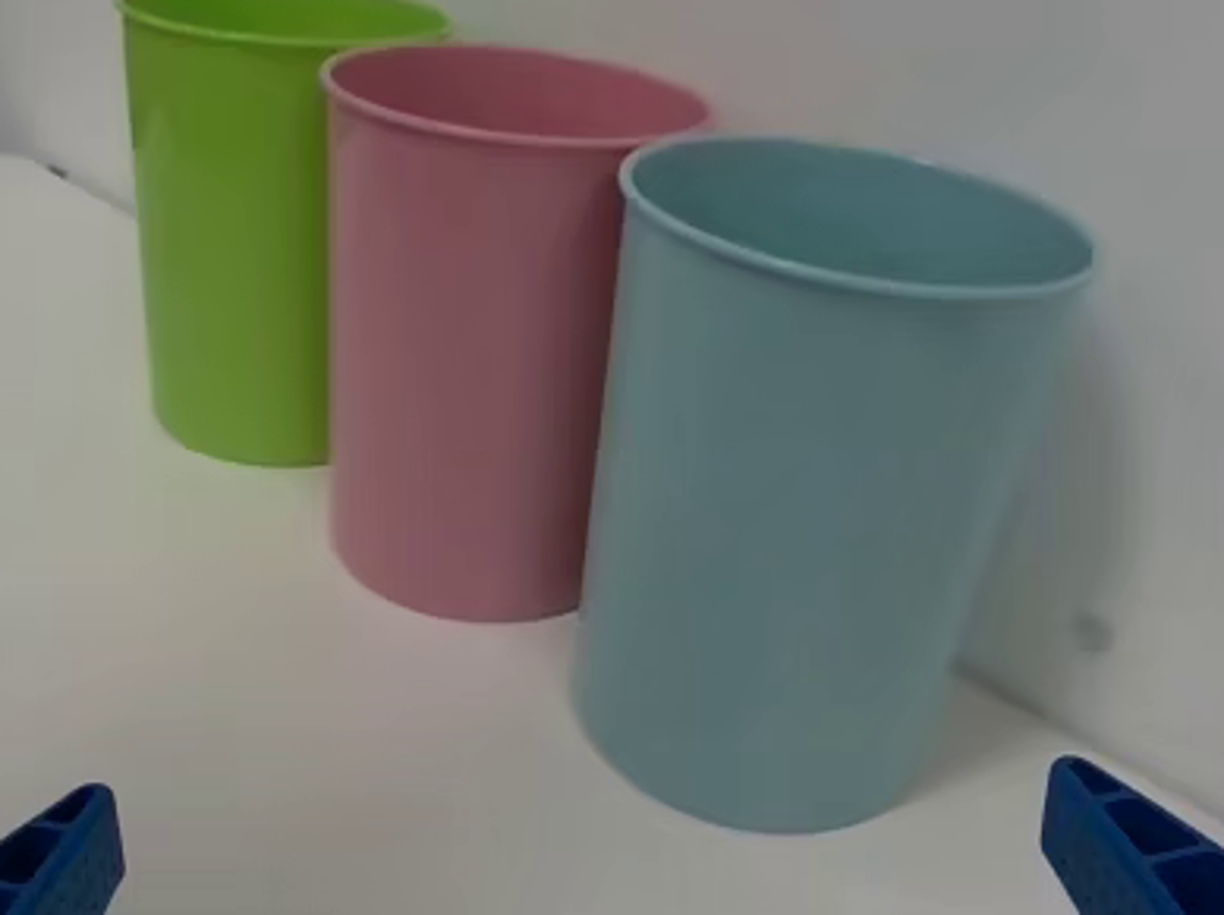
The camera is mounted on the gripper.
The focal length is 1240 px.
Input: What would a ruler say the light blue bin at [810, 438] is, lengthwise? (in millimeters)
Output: Approx. 265 mm.
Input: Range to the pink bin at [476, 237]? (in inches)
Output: Approx. 18.3 in.
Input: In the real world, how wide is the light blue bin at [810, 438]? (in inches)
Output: Approx. 5.5 in.
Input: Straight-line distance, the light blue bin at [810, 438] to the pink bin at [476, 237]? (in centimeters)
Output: Approx. 15.7 cm.
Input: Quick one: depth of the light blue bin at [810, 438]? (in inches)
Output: Approx. 15.0 in.
